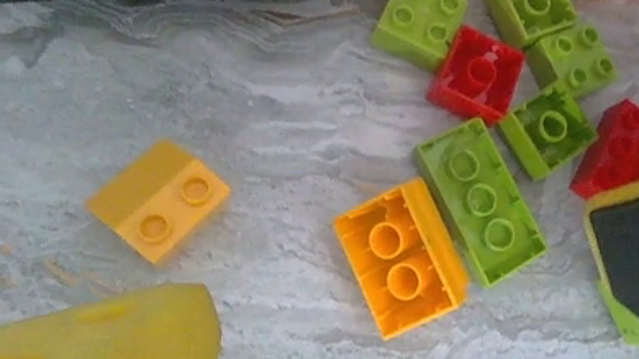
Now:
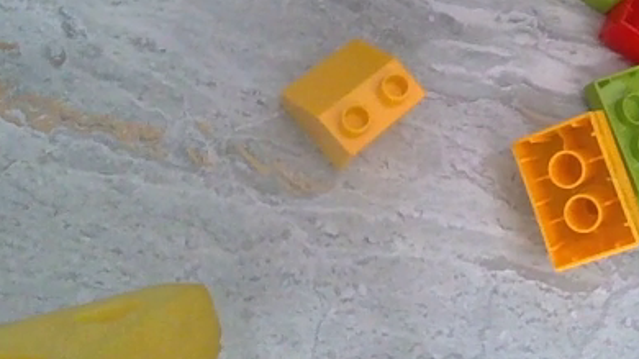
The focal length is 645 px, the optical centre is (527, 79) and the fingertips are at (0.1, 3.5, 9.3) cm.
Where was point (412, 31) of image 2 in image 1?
[230, 118]
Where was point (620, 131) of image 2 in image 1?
[448, 190]
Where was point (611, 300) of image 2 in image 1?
[453, 354]
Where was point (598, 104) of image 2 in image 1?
[424, 167]
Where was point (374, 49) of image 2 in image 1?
[181, 148]
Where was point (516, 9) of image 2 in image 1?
[341, 80]
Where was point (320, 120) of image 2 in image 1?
[117, 232]
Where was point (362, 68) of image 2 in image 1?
[161, 173]
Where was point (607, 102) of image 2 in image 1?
[433, 164]
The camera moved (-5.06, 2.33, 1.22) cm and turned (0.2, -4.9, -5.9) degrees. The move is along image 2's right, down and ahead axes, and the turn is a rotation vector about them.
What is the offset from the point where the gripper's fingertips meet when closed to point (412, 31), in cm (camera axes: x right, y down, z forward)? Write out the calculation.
Same point in image 1: (230, 118)
Lens distortion: small
Corrected for the turn = (230, 118) rotated by (-0.2, 4.9, 5.9) degrees = (292, 92)
Shift in x = 292 − 412 = -120 px
Pixels from centre = 292 − 527 = -235 px
Depth = (focal length × move right − pixels from centre × move ahead) ÷ shift = (645 × (-5.06) − (-235) × 1.22) ÷ (-120) = (-3263.7 − (-286.7)) ÷ (-120) = -2977 ÷ (-120) = 24.8 cm
Right of the camera = (x − centre x) × depth ÷ focal length = (412 − 527) × 24.8 ÷ 645 = -4.4 cm
Down from the camera = (y − centre y) × depth ÷ focal length = (31 − 79) × 24.8 ÷ 645 = -1.8 cm
From the fingertips = (right, down, depth) − fingertips = (-4.4, -1.8, 24.8) − (0.1, 3.5, 9.3) = (-4.5, -5.3, 15.5) cm
Between the fingers? no
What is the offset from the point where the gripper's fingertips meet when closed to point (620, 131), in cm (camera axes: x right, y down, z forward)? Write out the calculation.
Same point in image 1: (448, 190)
Lens distortion: small
Corrected for the turn = (448, 190) rotated by (-0.2, 4.9, 5.9) degrees = (492, 186)
Shift in x = 492 − 620 = -128 px
Pixels from centre = 492 − 527 = -35 px
Depth = (focal length × move right − pixels from centre × move ahead) ÷ shift = (645 × (-5.06) − (-35) × 1.22) ÷ (-128) = (-3263.7 − (-42.7)) ÷ (-128) = -3221 ÷ (-128) = 25.2 cm
Right of the camera = (x − centre x) × depth ÷ focal length = (620 − 527) × 25.2 ÷ 645 = 3.6 cm
Down from the camera = (y − centre y) × depth ÷ focal length = (131 − 79) × 25.2 ÷ 645 = 2.0 cm
From the fingertips = (right, down, depth) − fingertips = (3.6, 2.0, 25.2) − (0.1, 3.5, 9.3) = (3.5, -1.5, 15.9) cm
Between the fingers? no
